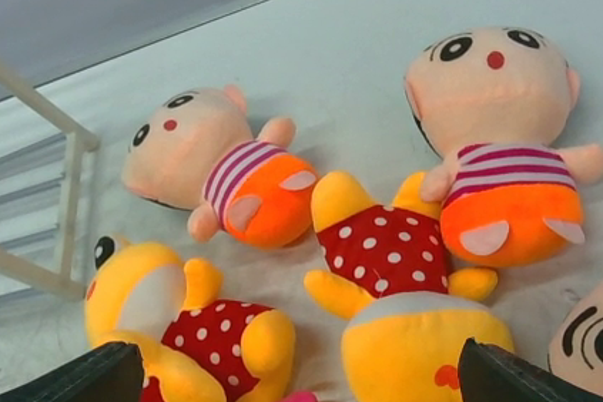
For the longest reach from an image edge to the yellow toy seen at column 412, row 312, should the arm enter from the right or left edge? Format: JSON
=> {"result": "left"}
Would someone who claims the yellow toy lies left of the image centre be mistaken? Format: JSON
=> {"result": "yes"}
